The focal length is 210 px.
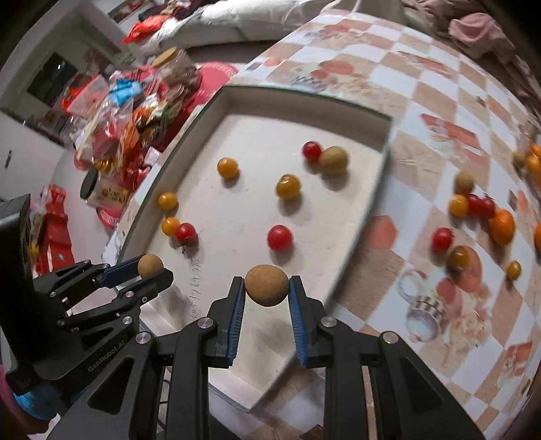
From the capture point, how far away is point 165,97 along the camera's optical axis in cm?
53.6

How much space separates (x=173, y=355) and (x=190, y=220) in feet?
0.558

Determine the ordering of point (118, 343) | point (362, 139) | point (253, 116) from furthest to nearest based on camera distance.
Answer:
point (253, 116)
point (362, 139)
point (118, 343)

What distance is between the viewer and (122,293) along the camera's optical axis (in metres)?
0.124

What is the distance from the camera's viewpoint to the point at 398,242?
6.13 inches

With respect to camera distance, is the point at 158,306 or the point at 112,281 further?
the point at 158,306

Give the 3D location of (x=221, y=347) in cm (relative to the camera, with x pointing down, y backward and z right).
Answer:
(4.2, -6.6, -1.6)

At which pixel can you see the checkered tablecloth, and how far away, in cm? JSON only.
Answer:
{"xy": [422, 112], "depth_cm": 16.8}

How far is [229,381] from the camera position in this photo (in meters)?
0.158

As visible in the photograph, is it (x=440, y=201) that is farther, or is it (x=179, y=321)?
(x=179, y=321)

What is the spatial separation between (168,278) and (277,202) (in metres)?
0.120

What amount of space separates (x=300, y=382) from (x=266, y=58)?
0.444m

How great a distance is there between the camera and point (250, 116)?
231 millimetres

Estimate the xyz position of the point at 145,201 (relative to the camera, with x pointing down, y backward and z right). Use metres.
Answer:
(-0.033, -0.206, -0.135)

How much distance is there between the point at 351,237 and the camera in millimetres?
166

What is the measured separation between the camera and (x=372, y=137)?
180mm

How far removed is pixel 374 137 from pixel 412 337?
197 millimetres

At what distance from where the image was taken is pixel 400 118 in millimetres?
176
